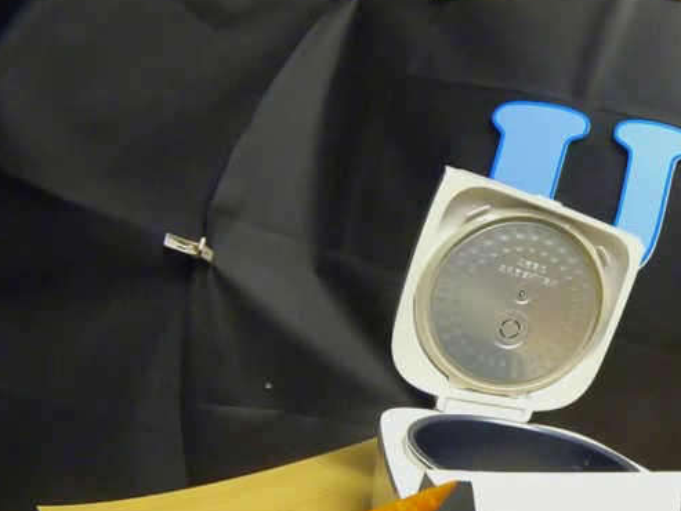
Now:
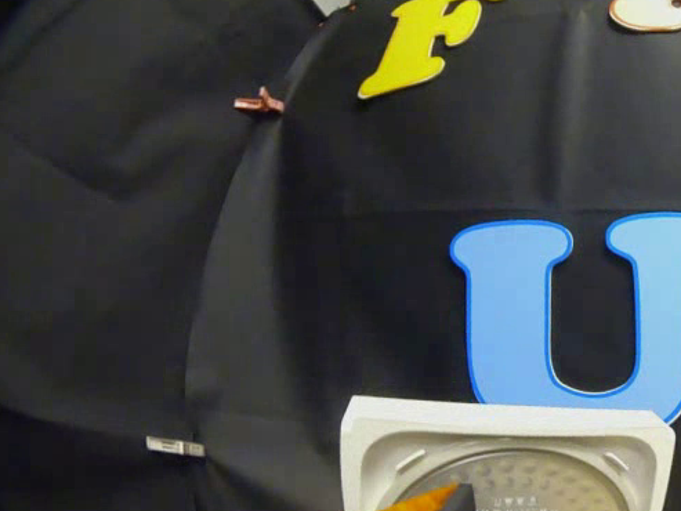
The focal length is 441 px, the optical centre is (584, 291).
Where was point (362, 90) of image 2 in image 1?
out of view
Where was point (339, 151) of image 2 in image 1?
[410, 29]
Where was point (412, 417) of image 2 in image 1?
[485, 181]
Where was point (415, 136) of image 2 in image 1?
[480, 31]
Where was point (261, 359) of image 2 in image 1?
[292, 184]
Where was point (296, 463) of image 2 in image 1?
[293, 279]
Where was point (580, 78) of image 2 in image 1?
[624, 20]
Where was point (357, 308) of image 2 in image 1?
[396, 152]
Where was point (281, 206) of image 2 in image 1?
[341, 65]
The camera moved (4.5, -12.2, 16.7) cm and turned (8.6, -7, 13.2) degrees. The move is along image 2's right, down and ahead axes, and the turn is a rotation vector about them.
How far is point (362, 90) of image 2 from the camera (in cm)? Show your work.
Match in image 1: out of view, so can't triangulate
Estimated depth ≈ 66.0 cm
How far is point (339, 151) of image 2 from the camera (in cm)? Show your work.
Match in image 1: (410, 29)
Lens distortion: too large to triangulate
Estimated depth ≈ 63.7 cm
